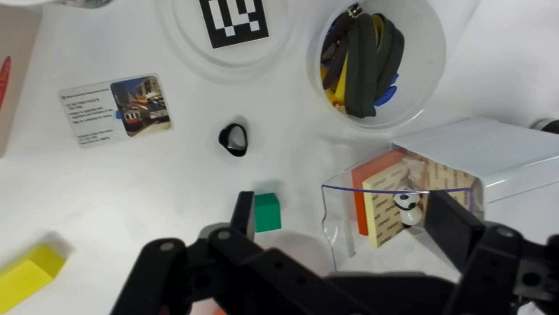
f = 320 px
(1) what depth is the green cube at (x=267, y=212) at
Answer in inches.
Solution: It's roughly 12.9 in from the lens.
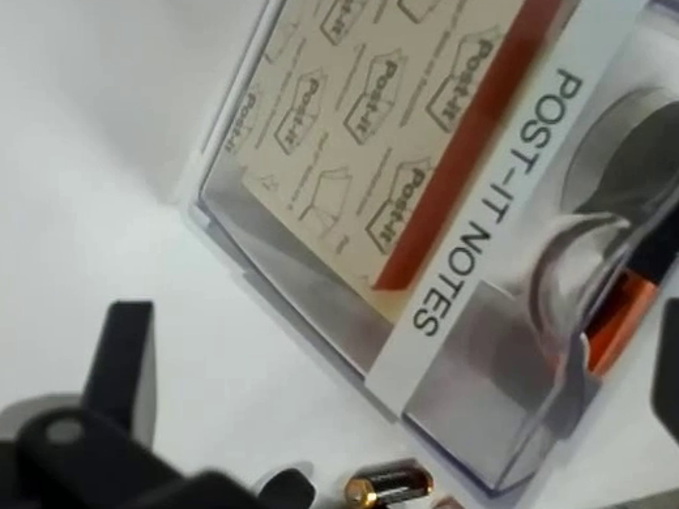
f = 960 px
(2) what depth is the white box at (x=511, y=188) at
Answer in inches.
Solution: It's roughly 7.9 in from the lens.
